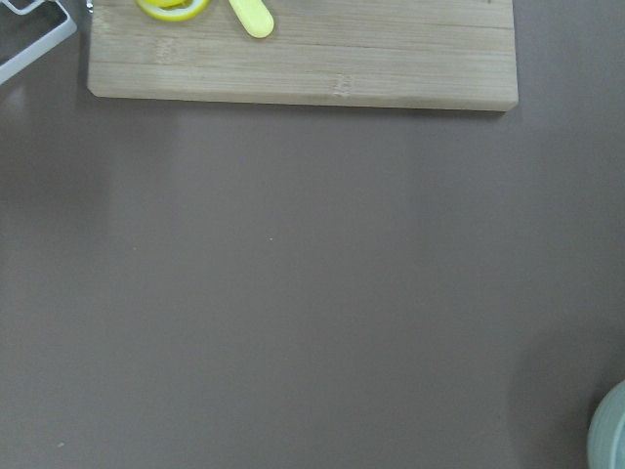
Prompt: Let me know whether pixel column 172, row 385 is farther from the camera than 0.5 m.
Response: Nope.

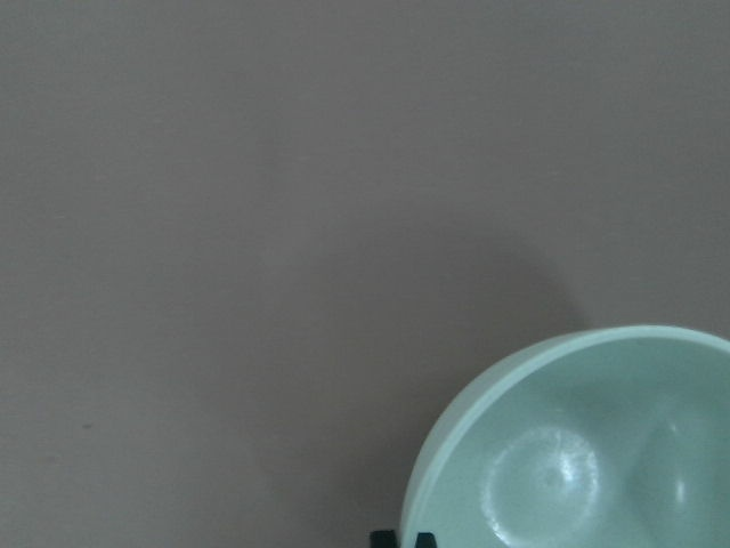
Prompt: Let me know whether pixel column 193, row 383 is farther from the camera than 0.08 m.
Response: Yep.

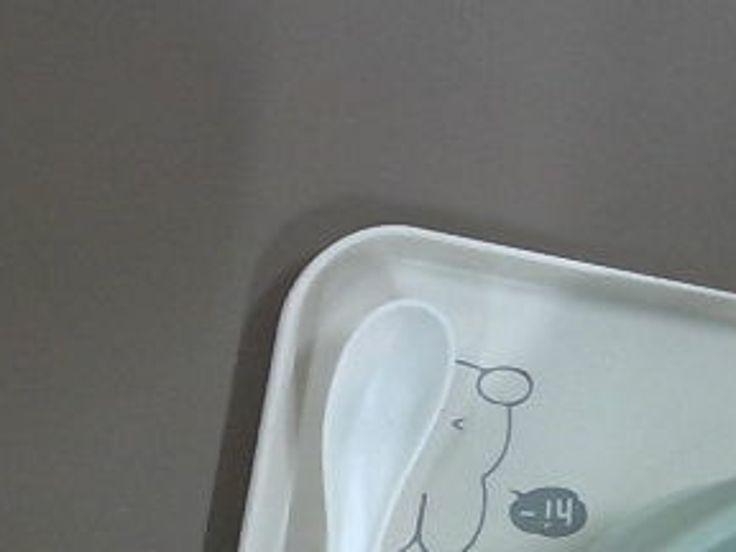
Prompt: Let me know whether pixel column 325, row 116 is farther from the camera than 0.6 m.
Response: Nope.

